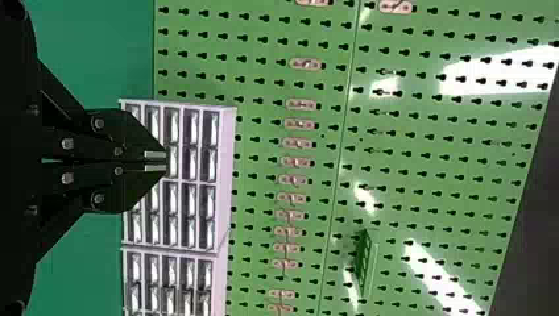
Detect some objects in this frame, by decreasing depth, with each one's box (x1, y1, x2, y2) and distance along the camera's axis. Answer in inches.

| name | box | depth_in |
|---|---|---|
| green pegboard | [154, 0, 559, 316] | 29.3 |
| green metal bracket | [355, 229, 378, 299] | 29.1 |

